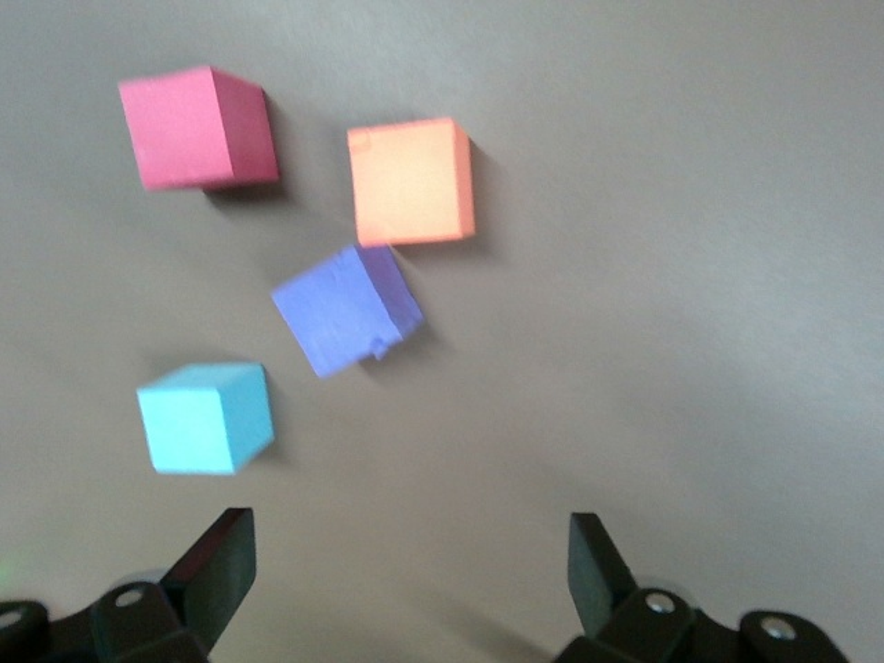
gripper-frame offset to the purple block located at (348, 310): left by 0.048 meters / up by 0.065 meters / forward by 0.158 meters
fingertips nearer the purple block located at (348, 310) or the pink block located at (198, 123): the purple block
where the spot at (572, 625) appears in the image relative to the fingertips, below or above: below
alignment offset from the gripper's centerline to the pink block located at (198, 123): left by 0.132 meters / up by 0.172 meters
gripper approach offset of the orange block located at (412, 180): 0.141 meters
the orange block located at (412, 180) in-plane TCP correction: left by 0.009 meters / up by 0.136 meters
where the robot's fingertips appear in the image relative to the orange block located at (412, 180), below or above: below
